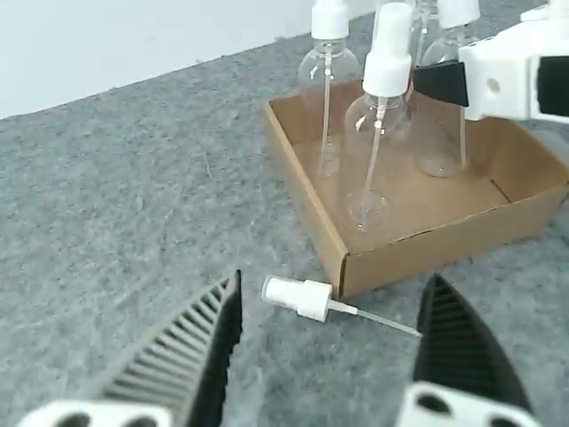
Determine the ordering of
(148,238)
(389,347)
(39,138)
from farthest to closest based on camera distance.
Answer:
(39,138)
(148,238)
(389,347)

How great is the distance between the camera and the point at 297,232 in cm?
29.3

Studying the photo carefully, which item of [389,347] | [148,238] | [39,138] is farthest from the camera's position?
[39,138]

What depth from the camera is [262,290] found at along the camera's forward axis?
252 millimetres

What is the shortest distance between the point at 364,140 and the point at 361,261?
7.8 centimetres

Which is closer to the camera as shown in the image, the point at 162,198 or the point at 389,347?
the point at 389,347

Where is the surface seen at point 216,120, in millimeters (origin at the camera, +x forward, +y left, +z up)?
(391, 65, 95)

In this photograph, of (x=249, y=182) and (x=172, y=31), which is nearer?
(x=249, y=182)

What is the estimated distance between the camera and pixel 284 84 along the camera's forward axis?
0.431m

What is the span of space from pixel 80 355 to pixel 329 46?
0.255 meters

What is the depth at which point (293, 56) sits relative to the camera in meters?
0.463

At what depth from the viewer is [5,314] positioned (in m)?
0.266

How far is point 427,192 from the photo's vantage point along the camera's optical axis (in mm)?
316

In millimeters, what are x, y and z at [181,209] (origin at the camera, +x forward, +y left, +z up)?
(317, 81, 7)

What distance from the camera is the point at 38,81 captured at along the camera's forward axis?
1.457ft

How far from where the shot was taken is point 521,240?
267mm

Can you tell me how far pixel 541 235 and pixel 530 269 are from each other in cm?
3.1

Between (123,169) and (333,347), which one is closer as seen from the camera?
(333,347)

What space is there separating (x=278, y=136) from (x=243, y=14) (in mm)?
267

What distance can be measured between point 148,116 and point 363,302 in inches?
11.37

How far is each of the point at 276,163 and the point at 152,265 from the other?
0.410 feet

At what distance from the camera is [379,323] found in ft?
0.766

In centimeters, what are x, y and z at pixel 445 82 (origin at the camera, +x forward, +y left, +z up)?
(23.9, -9.6, 8.1)
